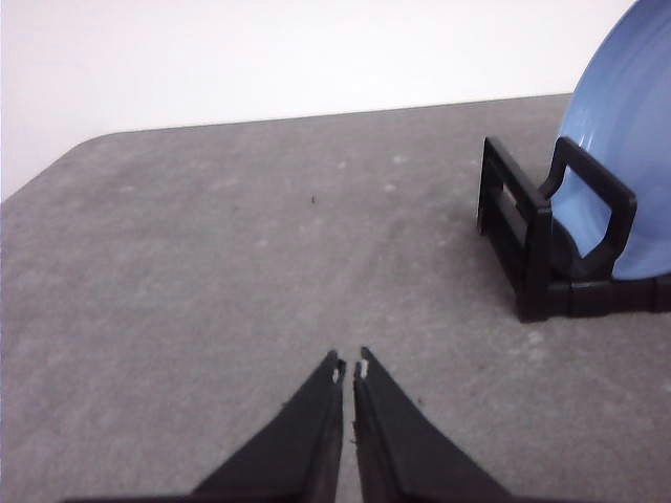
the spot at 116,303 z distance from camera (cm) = 35
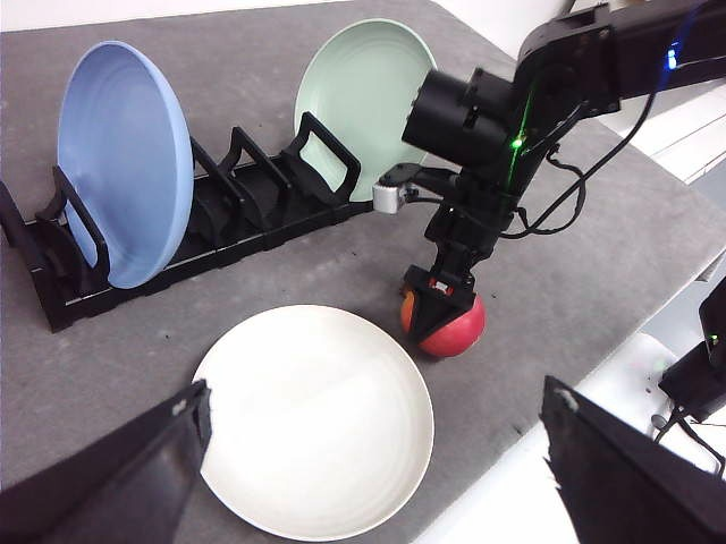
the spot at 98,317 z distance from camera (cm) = 46
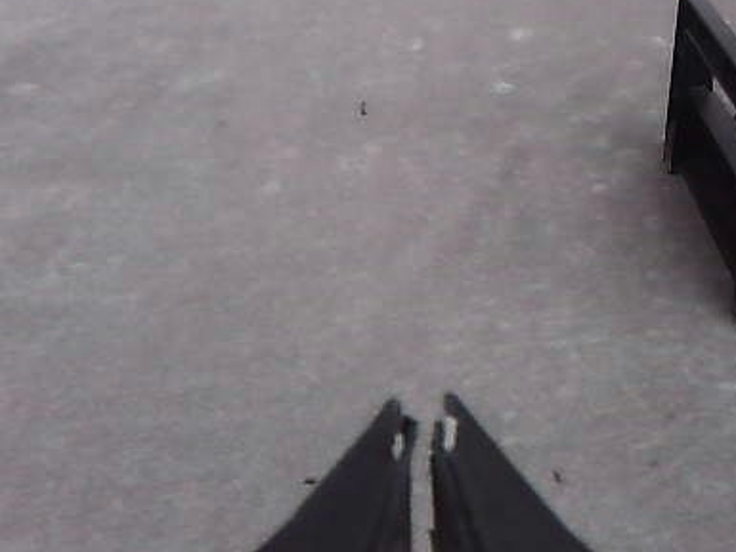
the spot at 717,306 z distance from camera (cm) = 30
